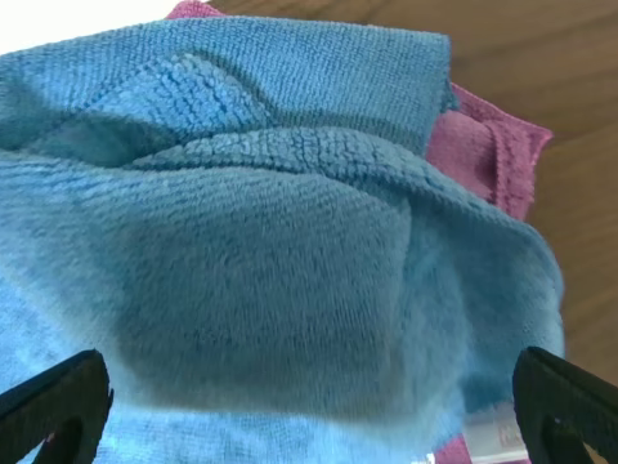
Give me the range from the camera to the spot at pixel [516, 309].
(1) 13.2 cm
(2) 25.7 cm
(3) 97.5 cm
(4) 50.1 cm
(1)

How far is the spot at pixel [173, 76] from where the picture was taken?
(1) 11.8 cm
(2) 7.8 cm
(1)

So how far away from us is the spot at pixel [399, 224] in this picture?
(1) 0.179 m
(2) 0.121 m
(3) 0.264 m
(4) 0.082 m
(2)

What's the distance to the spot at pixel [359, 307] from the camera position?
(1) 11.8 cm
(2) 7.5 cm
(1)

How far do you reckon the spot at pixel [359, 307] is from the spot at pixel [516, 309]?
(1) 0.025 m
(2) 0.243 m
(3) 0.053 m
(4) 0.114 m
(3)

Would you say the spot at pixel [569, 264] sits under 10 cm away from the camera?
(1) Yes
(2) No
(2)

